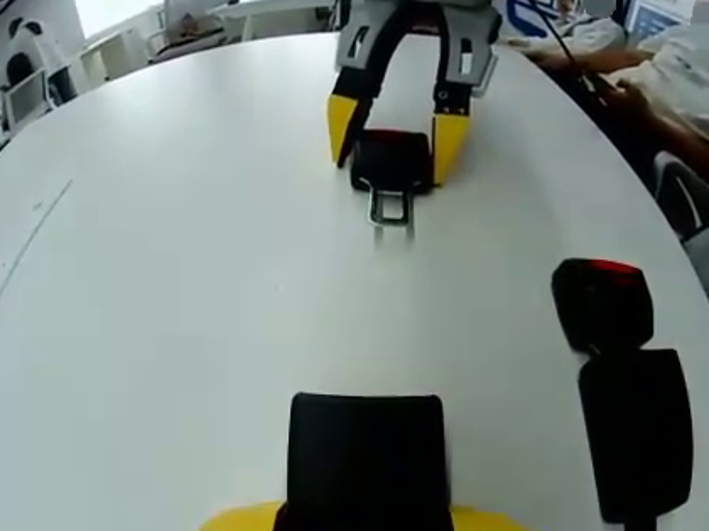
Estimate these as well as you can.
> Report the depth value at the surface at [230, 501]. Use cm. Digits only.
11.1
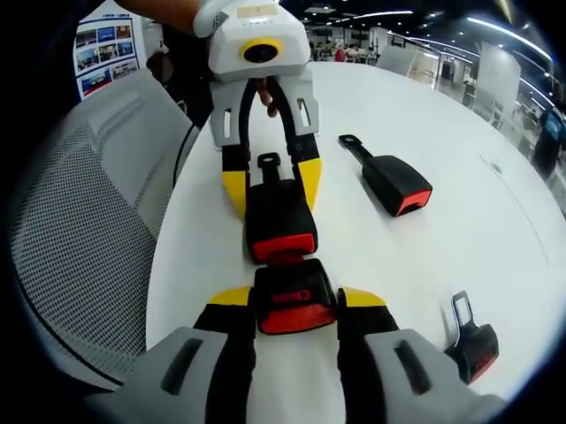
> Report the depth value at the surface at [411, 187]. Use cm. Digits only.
14.9
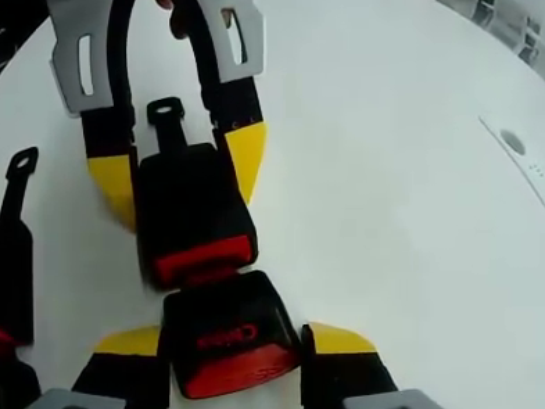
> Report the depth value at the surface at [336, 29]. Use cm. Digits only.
36.9
